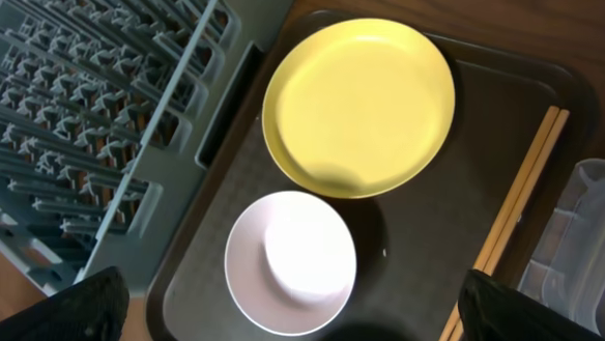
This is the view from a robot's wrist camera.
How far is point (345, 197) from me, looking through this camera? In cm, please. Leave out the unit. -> 31.5
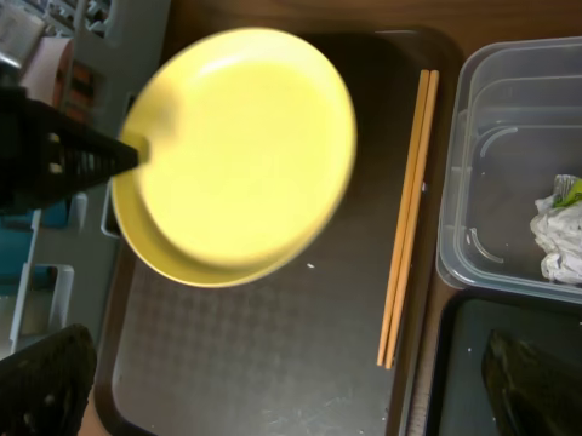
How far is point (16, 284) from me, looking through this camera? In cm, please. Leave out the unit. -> 34.2
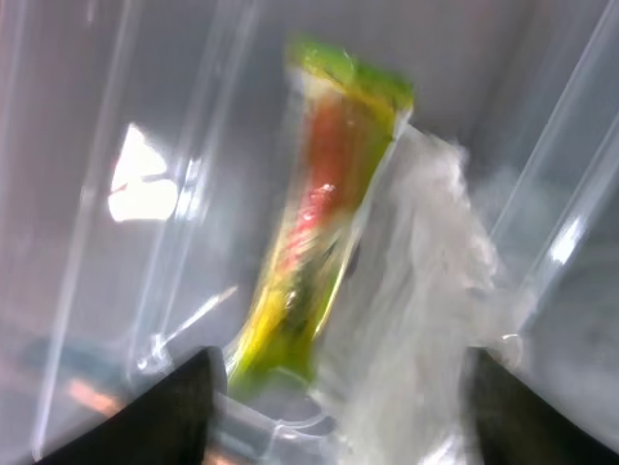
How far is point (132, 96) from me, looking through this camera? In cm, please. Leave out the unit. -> 21.4
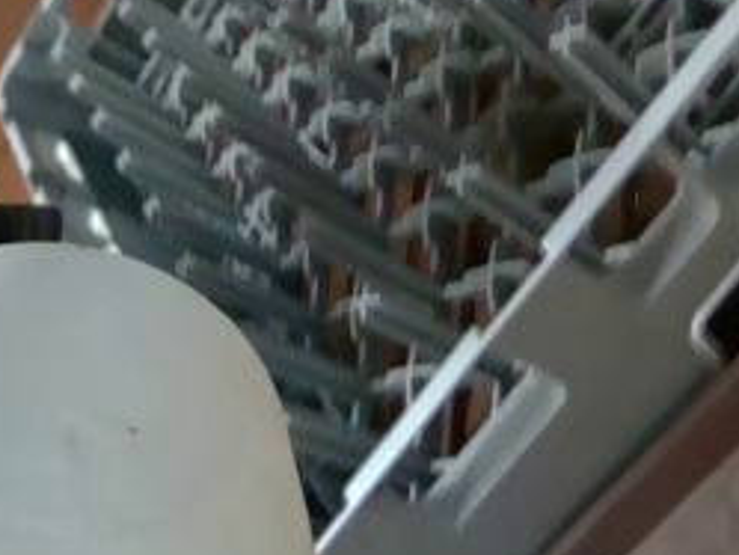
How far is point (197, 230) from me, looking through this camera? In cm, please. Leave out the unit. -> 49.6
